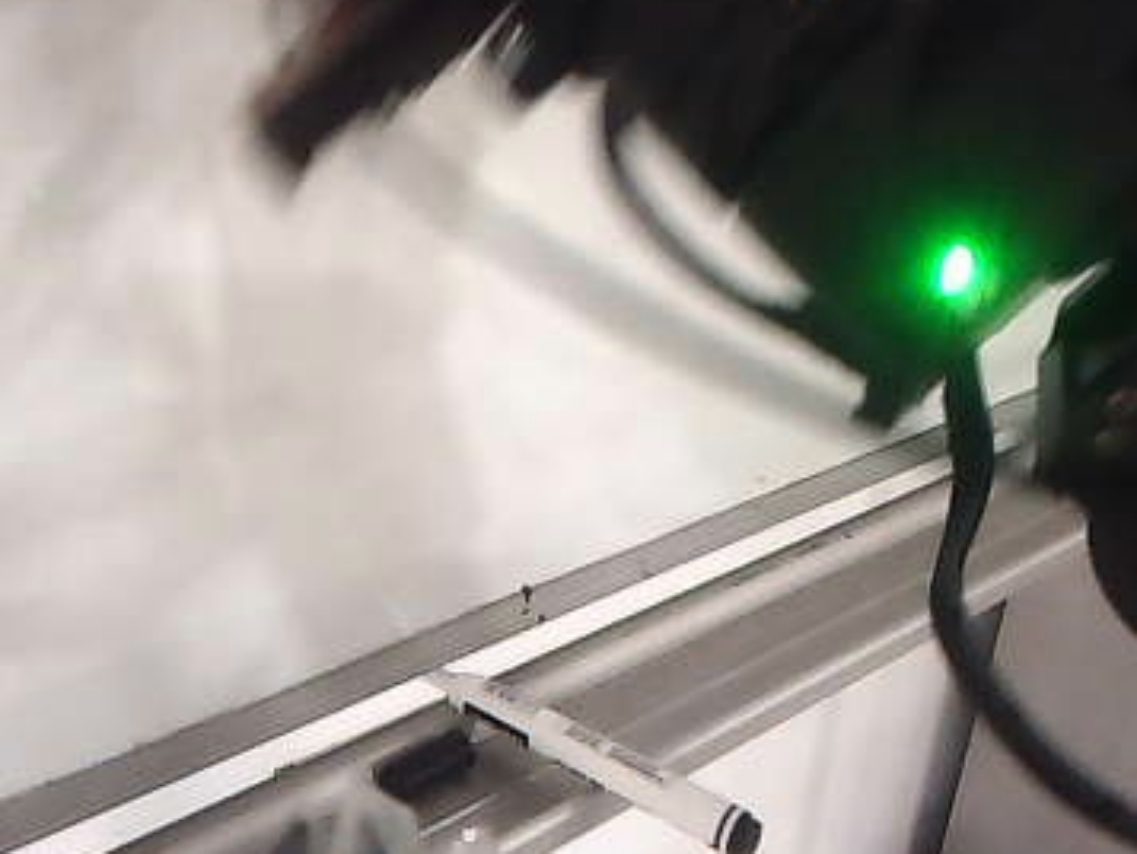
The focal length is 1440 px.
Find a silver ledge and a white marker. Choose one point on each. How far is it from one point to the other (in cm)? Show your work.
Silver ledge: at (208, 750), depth: about 45.6 cm
White marker: at (597, 750), depth: about 47.7 cm
Gap across the image: about 12.4 cm
Depth gap = 47.7 - 45.6 = 2.1 cm
Distance = sqrt(gap across the image^2 + depth gap^2) = sqrt(12.4^2 + 2.1^2) = 12.6 cm
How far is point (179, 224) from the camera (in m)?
0.385
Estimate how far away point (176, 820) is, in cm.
45.2
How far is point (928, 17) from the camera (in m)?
0.244
